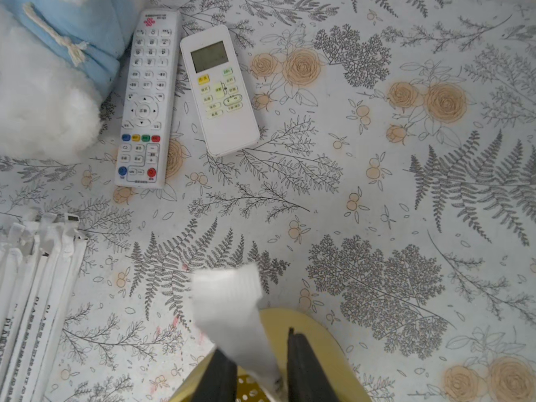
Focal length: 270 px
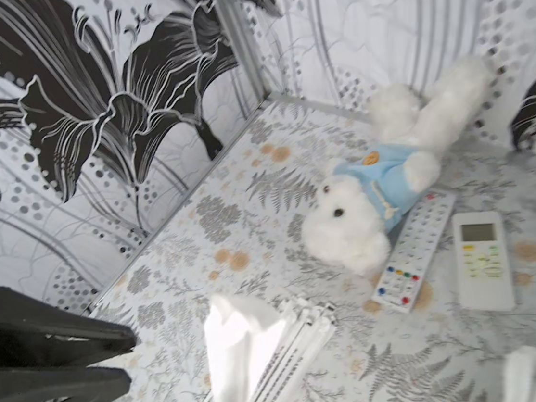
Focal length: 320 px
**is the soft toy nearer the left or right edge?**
right

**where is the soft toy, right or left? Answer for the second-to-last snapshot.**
left

